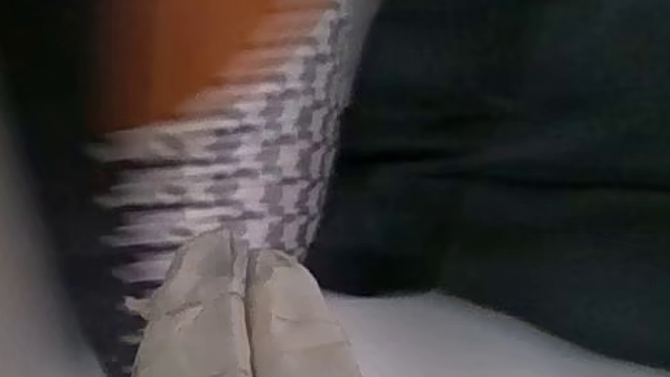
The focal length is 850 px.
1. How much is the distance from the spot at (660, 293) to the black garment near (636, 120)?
10.2cm
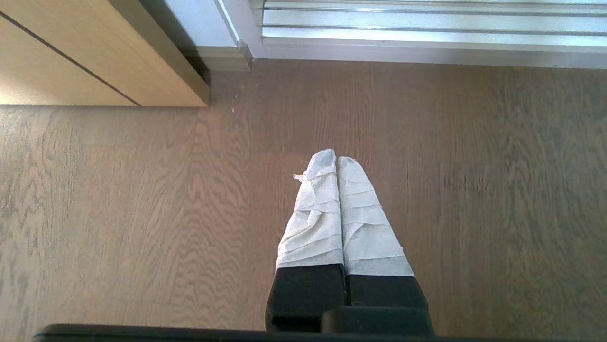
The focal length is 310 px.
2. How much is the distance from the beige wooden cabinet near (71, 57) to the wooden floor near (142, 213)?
29.9cm
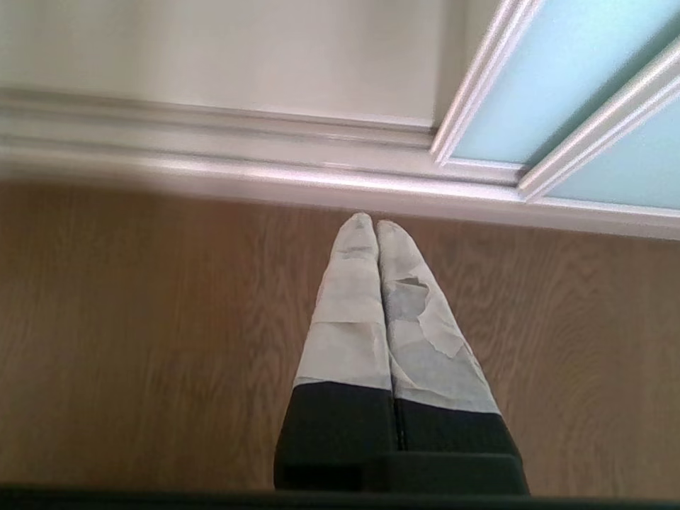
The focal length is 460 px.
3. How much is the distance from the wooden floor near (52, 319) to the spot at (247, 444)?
30.5cm
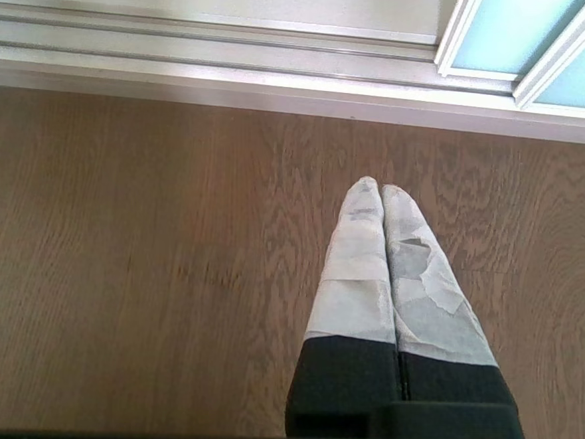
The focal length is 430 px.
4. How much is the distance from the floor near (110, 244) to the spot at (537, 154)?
64.3cm
